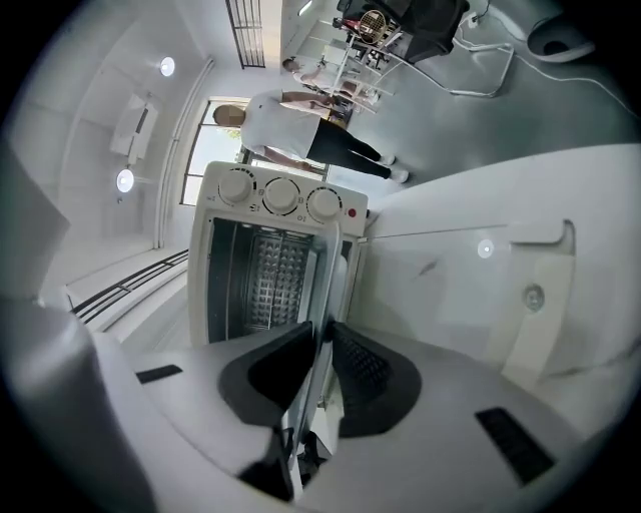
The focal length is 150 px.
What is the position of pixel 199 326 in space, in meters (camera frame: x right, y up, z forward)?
(-0.196, -0.117, 0.185)

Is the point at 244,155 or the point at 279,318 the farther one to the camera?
the point at 244,155

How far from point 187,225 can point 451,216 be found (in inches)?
208.32

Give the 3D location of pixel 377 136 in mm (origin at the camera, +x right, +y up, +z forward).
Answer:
(722, 1585, 1739)

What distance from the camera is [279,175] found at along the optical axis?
0.197m

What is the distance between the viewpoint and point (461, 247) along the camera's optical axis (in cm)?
10.3

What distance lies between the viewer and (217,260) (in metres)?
0.214

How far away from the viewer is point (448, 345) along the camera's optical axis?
0.094 metres

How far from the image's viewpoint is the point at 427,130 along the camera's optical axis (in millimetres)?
949

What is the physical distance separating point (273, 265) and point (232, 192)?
0.304 meters

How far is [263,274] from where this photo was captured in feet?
1.467

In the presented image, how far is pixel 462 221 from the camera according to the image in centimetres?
10.6

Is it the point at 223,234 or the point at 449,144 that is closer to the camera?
the point at 223,234

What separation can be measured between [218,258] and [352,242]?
21.8 centimetres

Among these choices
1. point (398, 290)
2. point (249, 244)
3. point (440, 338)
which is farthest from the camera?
point (249, 244)

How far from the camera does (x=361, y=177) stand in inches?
83.69

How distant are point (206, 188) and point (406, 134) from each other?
5.935ft
